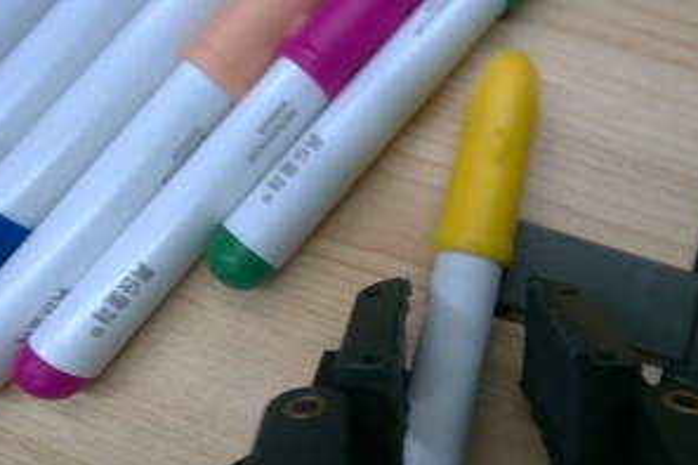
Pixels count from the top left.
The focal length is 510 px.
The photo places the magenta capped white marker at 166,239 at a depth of 11cm.
